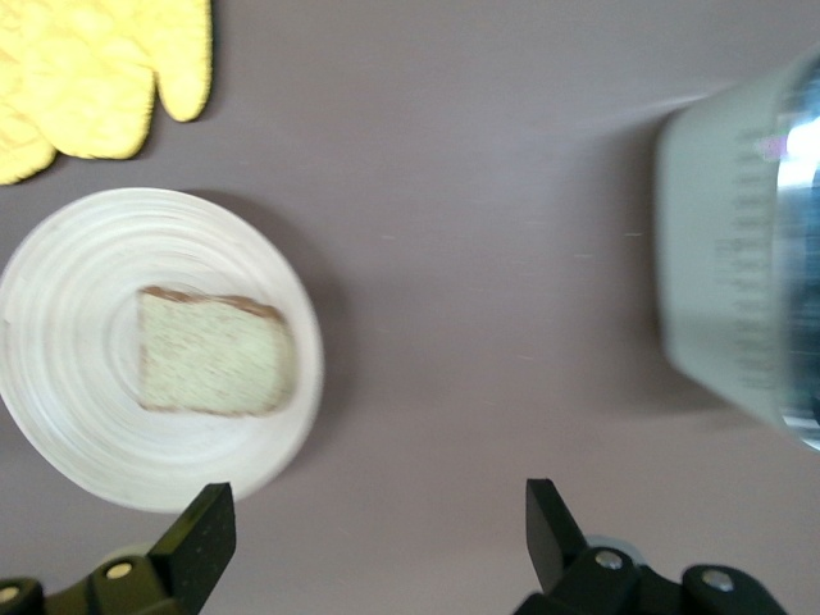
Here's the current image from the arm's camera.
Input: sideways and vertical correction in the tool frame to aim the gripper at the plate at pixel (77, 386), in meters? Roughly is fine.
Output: The in-plane displacement from the gripper axis to the plate at pixel (77, 386) amounts to 0.31 m to the left and 0.05 m down.
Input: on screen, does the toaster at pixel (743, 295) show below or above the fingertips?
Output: The toaster at pixel (743, 295) appears above the fingertips in the image.
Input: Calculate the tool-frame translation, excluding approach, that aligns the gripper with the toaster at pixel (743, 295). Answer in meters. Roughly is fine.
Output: The alignment correction needed for the toaster at pixel (743, 295) in the tool frame is 0.22 m to the right and 0.05 m up.
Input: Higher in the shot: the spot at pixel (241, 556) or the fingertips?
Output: The fingertips are higher in the shot.
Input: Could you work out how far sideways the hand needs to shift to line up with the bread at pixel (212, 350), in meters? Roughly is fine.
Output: For the bread at pixel (212, 350): 0.17 m to the left.
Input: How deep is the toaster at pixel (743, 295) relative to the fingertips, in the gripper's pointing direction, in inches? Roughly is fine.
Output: About 6 in along the axis.
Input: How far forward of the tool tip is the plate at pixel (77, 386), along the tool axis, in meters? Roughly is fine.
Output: The plate at pixel (77, 386): 0.31 m.
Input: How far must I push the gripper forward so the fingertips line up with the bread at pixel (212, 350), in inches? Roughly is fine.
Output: About 12 in.
